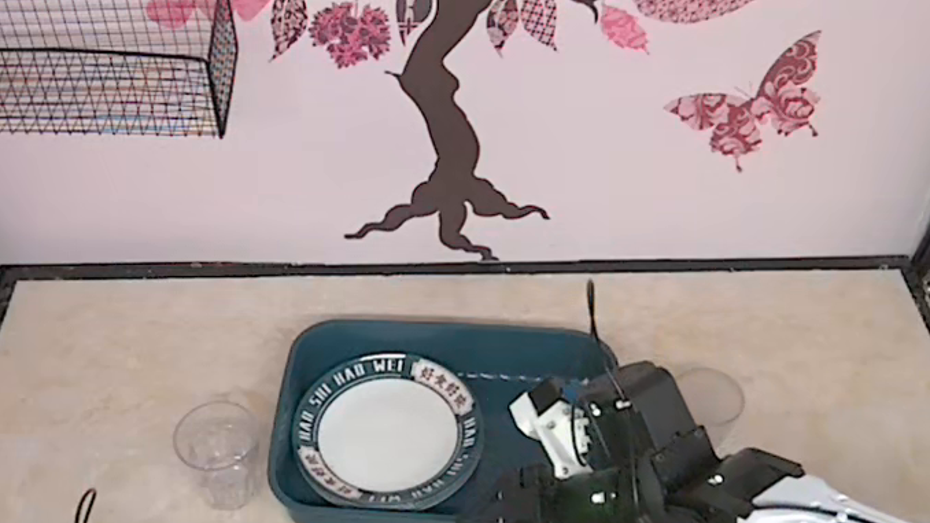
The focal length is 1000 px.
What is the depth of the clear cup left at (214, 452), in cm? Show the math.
Endpoints: (214, 398), (214, 507)
Actual size ≈ 11.2 cm
Apparent size = 507 − 398 = 109 px
Distance = focal length × actual size ÷ apparent size = 1000 × 11.2 ÷ 109 = 102.8 cm
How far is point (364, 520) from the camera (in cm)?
99.7
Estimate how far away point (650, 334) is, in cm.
117.6
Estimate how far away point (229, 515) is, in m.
1.02
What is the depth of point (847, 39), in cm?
105.9
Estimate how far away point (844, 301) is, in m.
1.20
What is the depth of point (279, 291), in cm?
122.8
